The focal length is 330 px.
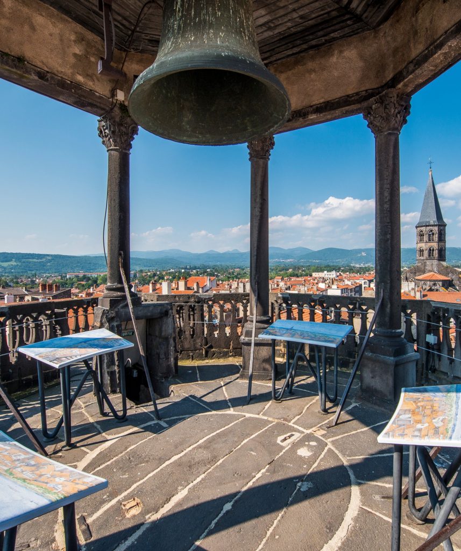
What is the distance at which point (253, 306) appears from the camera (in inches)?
190

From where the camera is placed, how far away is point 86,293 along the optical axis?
22656 mm

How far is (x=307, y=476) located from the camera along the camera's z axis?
2.40m

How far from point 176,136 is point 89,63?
7.71 feet

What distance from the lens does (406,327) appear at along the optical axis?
4.66 meters

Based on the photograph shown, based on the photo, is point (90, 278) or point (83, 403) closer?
point (83, 403)

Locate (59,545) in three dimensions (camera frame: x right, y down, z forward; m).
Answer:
(-0.93, 1.47, 1.82)

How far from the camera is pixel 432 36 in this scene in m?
3.07

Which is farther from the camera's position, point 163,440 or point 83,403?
point 83,403

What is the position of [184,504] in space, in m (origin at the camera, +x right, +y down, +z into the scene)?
(-0.29, 1.46, 2.13)

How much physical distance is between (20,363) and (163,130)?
3.81 meters

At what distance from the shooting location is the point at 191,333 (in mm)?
5719

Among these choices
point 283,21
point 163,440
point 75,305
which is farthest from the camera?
point 75,305

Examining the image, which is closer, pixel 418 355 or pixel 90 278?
pixel 418 355

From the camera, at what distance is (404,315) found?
4.61m

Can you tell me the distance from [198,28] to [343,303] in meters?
4.13

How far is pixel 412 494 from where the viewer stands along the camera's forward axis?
77.6 inches

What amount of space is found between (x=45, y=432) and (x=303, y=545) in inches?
93.7

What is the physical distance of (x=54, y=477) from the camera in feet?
4.04

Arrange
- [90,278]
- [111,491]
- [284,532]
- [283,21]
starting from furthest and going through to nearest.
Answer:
1. [90,278]
2. [283,21]
3. [111,491]
4. [284,532]

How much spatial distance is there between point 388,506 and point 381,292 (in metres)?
2.35

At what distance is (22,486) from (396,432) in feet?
4.80

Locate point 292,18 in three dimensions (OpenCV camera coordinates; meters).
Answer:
(0.63, -2.61, 3.39)
